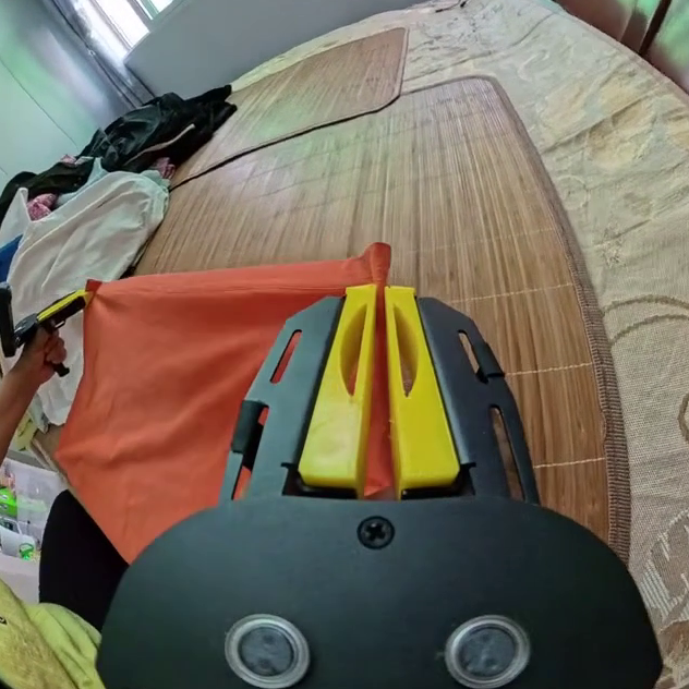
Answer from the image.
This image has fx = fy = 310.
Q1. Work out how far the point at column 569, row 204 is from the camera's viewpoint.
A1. About 22.7 centimeters

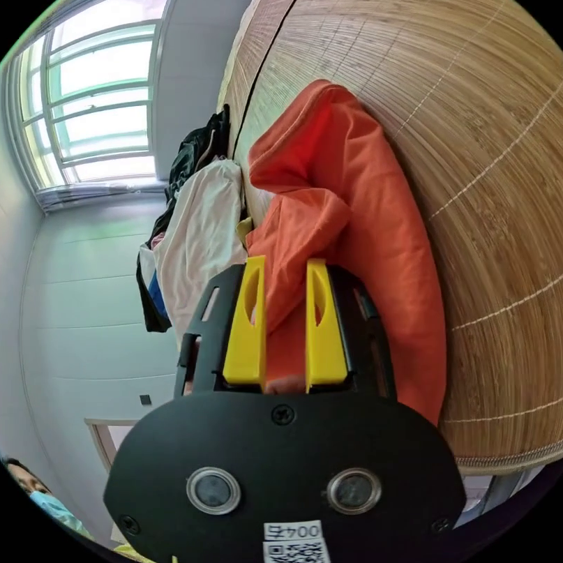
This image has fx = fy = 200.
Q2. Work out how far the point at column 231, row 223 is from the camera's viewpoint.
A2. About 48.6 centimeters

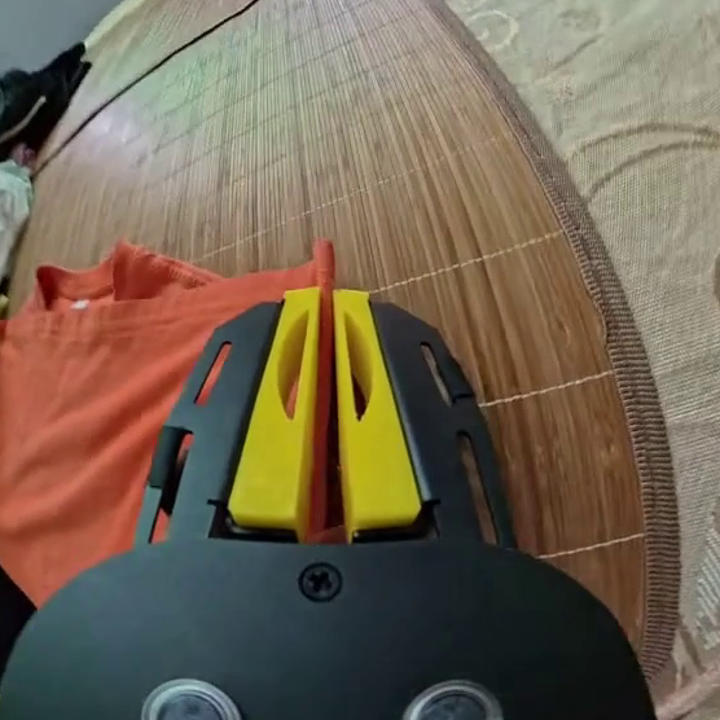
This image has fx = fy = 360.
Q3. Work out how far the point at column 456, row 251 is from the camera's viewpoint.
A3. About 18.2 centimeters

